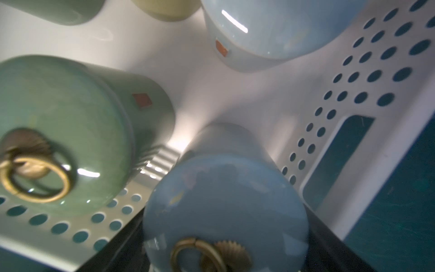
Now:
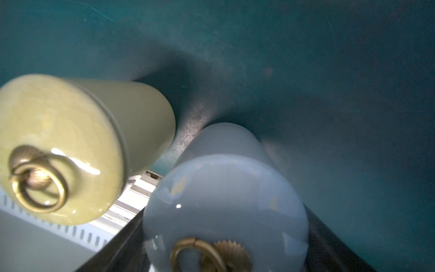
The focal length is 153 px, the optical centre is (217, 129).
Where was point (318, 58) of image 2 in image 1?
out of view
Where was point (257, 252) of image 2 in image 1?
moved
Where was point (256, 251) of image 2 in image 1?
moved
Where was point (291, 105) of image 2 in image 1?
out of view
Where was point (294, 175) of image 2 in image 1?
out of view
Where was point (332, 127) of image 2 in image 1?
out of view
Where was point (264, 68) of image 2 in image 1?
out of view
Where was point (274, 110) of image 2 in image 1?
out of view
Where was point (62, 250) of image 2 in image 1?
out of view
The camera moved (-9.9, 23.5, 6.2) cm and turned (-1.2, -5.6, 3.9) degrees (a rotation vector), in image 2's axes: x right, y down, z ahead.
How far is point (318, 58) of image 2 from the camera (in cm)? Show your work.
In image 1: out of view, so can't triangulate
Depth by eye ≈ 14.2 cm
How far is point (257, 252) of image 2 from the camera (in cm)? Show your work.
In image 1: it moved, so can't triangulate
Depth by eye ≈ 6.6 cm
